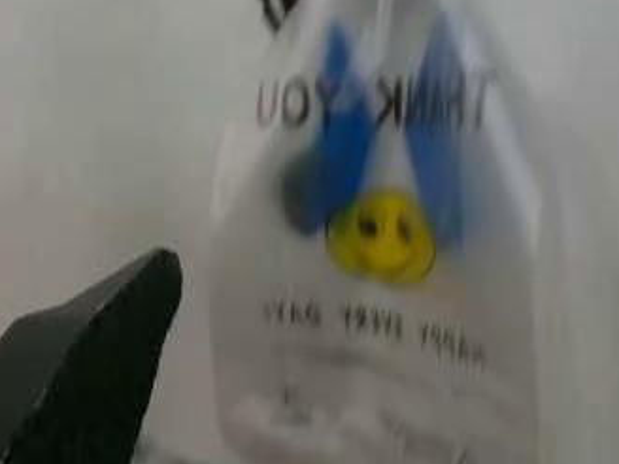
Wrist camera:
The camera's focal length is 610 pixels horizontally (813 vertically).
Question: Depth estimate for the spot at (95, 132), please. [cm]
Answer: The camera is 67.8 centimeters from the spot at (95, 132).

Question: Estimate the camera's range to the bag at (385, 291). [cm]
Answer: About 51.1 centimeters from the camera.

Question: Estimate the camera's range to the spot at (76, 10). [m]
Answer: About 0.680 meters from the camera.

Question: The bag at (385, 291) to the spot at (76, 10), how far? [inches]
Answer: roughly 16.2 inches

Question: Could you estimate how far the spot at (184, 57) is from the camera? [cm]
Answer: Its depth is about 61.1 centimeters.

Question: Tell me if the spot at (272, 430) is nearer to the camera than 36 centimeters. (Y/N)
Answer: N

